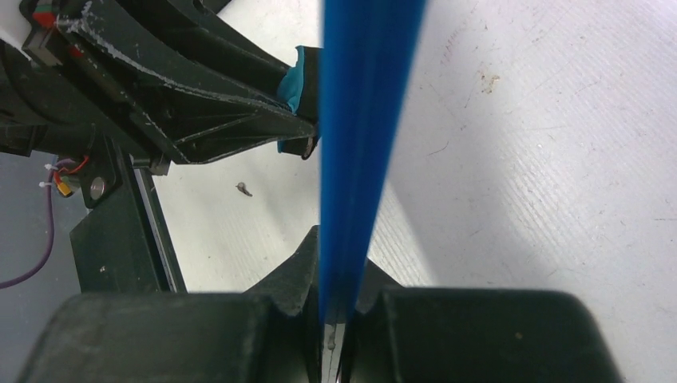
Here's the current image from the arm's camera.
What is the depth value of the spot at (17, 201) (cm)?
56 centimetres.
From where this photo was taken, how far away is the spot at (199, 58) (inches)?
7 inches.
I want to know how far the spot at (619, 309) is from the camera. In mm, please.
210 millimetres.
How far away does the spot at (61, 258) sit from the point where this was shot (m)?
0.48 metres.
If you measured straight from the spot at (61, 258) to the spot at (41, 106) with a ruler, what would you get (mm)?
414 millimetres.
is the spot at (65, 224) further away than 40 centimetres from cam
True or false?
True.
